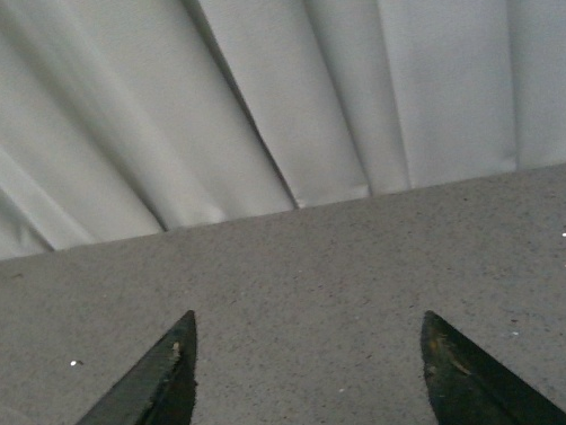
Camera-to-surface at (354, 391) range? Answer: 13.4 inches
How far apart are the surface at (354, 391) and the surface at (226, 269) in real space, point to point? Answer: 7.6 inches
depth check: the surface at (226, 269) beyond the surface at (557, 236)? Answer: yes
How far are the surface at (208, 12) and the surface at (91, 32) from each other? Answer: 4.4 inches
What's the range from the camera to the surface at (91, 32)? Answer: 14.5 inches
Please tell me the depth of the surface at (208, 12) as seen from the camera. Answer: 13.0 inches
